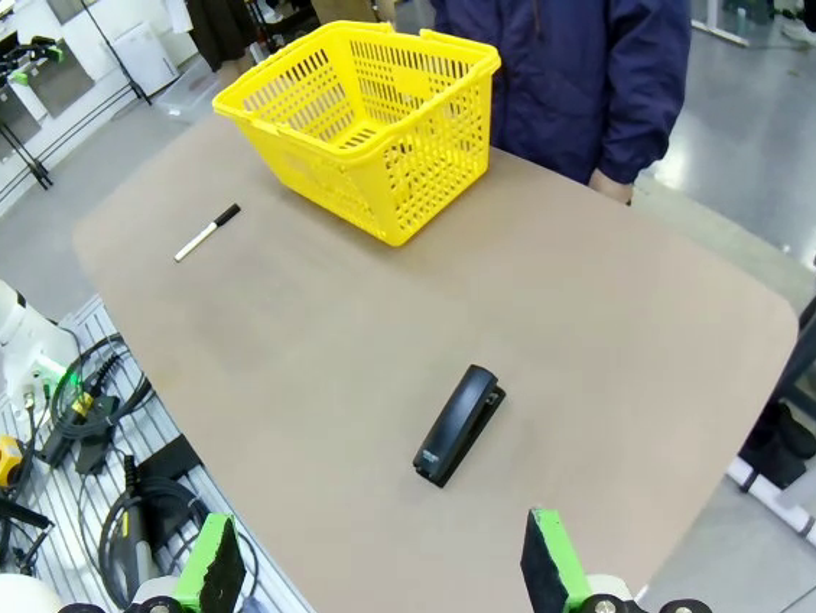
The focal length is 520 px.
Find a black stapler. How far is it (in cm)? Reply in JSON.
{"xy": [478, 396], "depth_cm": 48.2}
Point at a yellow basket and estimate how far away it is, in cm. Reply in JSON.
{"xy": [366, 116], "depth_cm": 83.3}
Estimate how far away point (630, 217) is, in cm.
59.7
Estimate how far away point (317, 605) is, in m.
0.470
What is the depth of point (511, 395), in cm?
52.8
